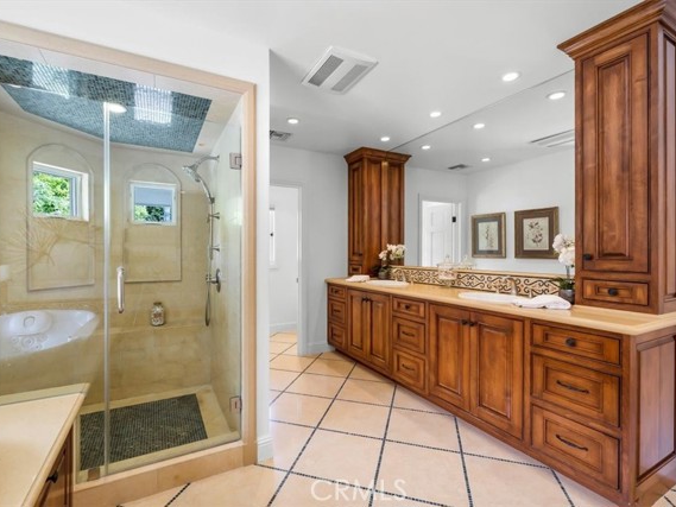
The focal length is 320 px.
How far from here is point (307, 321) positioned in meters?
3.95

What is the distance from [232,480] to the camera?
1757 mm

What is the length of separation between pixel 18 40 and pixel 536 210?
3.17 meters

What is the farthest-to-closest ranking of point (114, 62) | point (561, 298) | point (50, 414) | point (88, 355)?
point (88, 355) > point (561, 298) > point (114, 62) > point (50, 414)

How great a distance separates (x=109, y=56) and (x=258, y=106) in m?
0.77

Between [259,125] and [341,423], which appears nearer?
[259,125]

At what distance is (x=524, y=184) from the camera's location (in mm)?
2499

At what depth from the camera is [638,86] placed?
5.73ft

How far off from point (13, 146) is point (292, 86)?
203cm

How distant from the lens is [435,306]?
252 centimetres

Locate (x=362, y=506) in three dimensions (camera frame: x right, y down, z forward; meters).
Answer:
(0.12, 1.25, 1.59)

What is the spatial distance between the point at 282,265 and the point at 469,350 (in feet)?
10.9

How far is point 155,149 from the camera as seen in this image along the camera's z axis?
105 inches

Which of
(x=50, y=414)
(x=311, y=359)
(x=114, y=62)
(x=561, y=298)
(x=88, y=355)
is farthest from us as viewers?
(x=311, y=359)

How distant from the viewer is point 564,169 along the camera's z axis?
2233 millimetres

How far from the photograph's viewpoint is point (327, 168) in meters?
4.09

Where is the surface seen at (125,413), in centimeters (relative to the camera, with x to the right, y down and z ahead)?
(-163, 123, 239)

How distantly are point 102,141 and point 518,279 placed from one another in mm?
3278

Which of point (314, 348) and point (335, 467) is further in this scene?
point (314, 348)

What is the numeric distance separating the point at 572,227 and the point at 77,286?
12.1ft

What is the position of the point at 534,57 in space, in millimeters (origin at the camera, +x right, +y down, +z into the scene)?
(1255, -1259, 2123)

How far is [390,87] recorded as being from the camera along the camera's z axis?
249cm
